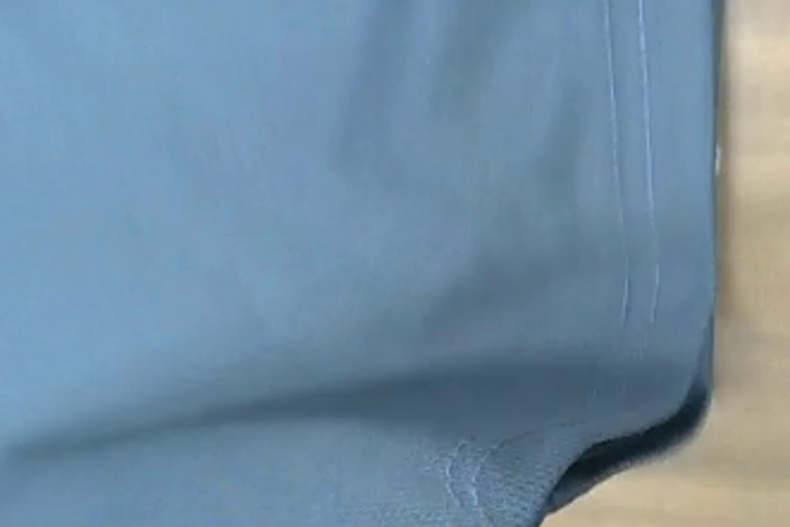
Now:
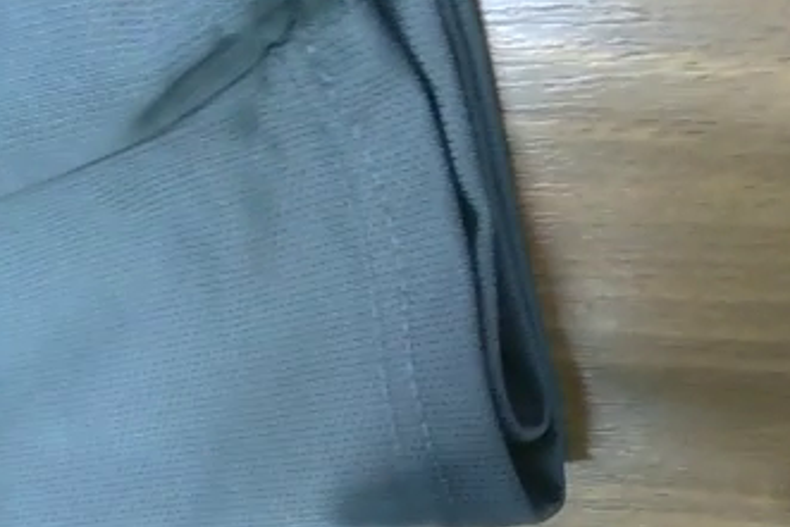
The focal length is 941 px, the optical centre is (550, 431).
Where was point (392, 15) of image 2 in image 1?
out of view
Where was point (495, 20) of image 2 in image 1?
out of view
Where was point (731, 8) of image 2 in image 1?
out of view
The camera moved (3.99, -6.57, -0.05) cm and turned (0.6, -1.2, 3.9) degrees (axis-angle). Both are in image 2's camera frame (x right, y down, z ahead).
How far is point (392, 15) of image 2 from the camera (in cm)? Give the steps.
In image 1: out of view, so can't triangulate
Estimated depth: about 13.4 cm
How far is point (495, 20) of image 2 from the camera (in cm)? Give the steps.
In image 1: out of view, so can't triangulate
Estimated depth: about 13.3 cm
